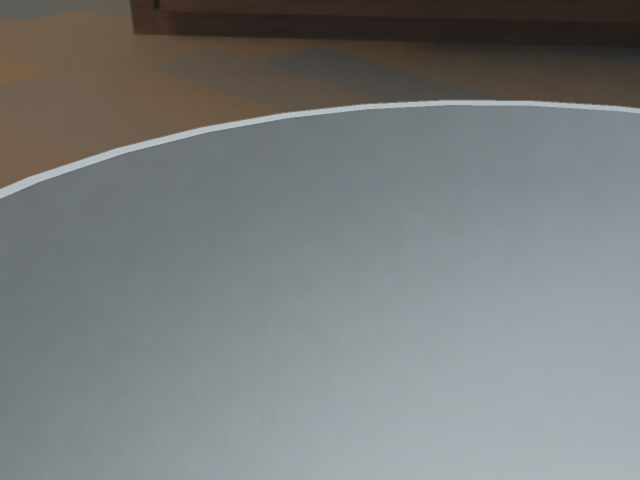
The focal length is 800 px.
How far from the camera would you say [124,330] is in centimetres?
14.4

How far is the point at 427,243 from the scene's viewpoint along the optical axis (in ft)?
0.555

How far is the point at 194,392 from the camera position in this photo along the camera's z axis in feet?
0.497

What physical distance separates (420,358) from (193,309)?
4.9 cm

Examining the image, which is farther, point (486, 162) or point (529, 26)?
point (529, 26)

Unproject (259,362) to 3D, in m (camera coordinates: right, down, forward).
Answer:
(-0.012, 0.024, 0.159)

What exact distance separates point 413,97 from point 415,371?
267mm

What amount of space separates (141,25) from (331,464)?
43.6 centimetres

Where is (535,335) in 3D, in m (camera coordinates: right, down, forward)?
(0.045, 0.020, 0.168)

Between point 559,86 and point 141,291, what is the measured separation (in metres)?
0.336

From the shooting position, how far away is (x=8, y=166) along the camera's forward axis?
0.336 metres

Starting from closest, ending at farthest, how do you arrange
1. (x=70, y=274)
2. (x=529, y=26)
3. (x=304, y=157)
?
(x=70, y=274), (x=304, y=157), (x=529, y=26)

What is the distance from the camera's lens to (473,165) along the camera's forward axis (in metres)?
0.166

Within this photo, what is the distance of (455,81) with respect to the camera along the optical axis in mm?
437

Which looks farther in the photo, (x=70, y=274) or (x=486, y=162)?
(x=486, y=162)

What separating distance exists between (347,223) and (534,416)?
0.055 m

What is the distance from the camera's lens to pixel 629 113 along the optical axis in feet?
0.515

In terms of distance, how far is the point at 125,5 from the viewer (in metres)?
0.619

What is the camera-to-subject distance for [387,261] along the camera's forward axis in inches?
6.65

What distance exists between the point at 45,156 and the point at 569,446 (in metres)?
0.262

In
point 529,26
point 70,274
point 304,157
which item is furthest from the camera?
point 529,26

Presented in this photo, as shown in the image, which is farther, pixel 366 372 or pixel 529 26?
pixel 529 26

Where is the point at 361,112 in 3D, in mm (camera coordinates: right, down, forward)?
(8, -26, 160)
